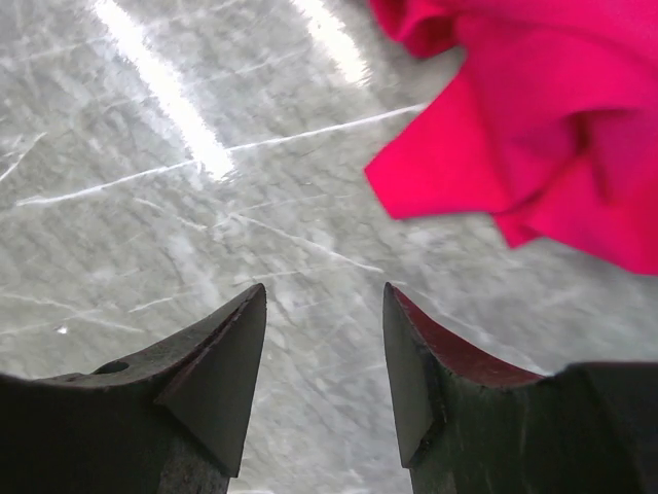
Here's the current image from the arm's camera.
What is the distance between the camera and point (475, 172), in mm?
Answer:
206 mm.
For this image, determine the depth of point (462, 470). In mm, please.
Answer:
62 mm.
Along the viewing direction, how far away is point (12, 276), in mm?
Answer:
255 mm.
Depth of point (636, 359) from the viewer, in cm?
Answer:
23.0 cm.
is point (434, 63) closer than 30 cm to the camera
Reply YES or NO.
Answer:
YES.
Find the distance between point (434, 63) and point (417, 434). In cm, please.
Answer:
18.7 cm.
